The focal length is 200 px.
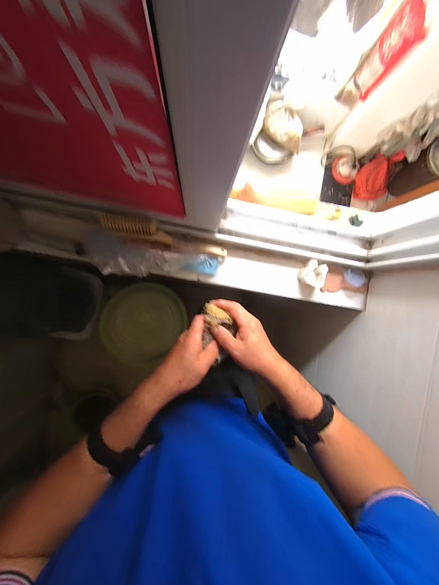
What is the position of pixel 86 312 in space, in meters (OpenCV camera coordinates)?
(-0.680, 0.101, 1.045)

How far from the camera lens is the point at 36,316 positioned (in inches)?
41.51

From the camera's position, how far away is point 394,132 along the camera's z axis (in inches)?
48.25

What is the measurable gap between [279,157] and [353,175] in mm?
597

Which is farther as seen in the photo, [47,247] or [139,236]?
[47,247]

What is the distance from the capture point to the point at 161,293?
2.588ft

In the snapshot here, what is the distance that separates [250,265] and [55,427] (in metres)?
1.634

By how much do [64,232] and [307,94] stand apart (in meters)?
1.654

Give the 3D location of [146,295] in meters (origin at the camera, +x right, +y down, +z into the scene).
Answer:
(-0.267, 0.012, 0.747)

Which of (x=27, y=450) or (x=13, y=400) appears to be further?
(x=27, y=450)

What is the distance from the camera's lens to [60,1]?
99 mm

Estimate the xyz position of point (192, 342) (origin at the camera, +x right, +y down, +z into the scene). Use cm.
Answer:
(-4.4, 8.1, 33.5)

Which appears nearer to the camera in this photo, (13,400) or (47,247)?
(47,247)

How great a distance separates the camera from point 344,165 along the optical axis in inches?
59.00

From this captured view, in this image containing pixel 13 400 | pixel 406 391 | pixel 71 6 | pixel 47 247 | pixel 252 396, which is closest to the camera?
pixel 71 6

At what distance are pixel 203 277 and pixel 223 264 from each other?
0.051 metres

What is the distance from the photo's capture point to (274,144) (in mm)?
1362

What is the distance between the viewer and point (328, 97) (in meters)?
1.283

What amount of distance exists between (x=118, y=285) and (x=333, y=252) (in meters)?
1.032

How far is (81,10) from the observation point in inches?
4.04

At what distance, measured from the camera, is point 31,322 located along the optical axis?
3.418 ft

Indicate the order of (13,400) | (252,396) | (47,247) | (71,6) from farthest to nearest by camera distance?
(13,400)
(252,396)
(47,247)
(71,6)

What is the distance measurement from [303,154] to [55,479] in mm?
2011
